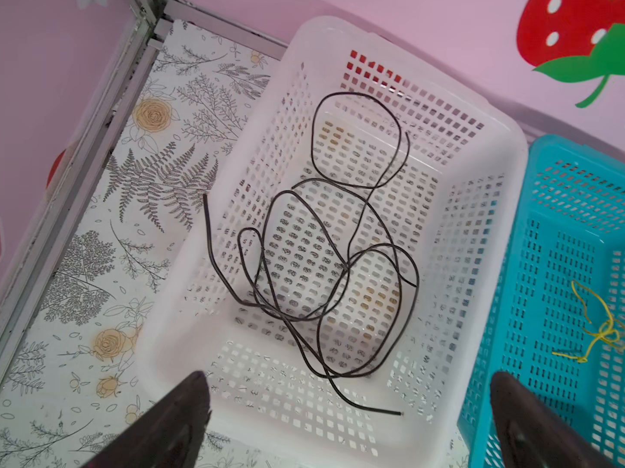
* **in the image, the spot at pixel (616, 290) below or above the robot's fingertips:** above
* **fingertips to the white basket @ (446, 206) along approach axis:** 28.0 centimeters
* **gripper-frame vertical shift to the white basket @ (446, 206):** down 6.3 centimeters
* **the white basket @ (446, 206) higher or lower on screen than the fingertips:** higher
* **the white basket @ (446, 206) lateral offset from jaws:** right 12.6 centimeters
